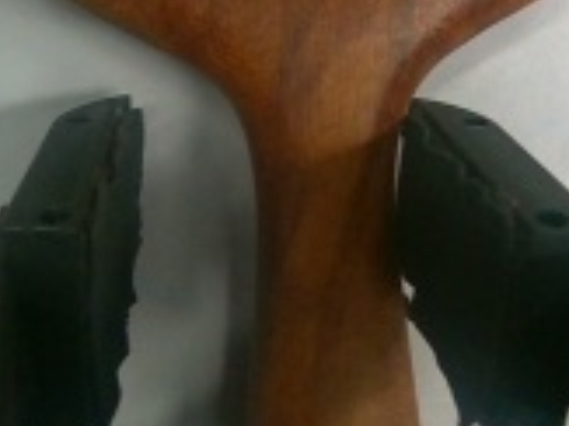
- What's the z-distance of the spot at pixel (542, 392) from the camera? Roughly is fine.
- Roughly 8 centimeters.
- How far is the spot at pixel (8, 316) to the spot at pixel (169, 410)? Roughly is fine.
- Roughly 6 centimeters.
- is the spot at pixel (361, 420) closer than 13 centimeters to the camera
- Yes.
